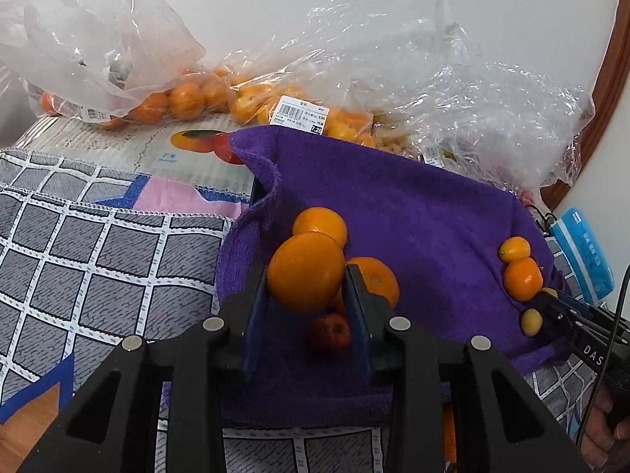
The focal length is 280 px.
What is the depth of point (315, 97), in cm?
28.5
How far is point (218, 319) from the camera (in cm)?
7.7
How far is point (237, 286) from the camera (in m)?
0.114
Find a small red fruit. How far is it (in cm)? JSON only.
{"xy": [331, 336], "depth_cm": 12.4}
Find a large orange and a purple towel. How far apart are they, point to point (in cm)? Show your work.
Large orange: at (306, 271), depth ~ 10.4 cm
Purple towel: at (437, 225), depth ~ 24.6 cm
Offset in the image plane ~ 12.9 cm
Depth offset = 24.6 - 10.4 = 14.2 cm
Distance = sqrt(offset in the image plane**2 + depth offset**2) = sqrt(12.9**2 + 14.2**2) = 19.2 cm
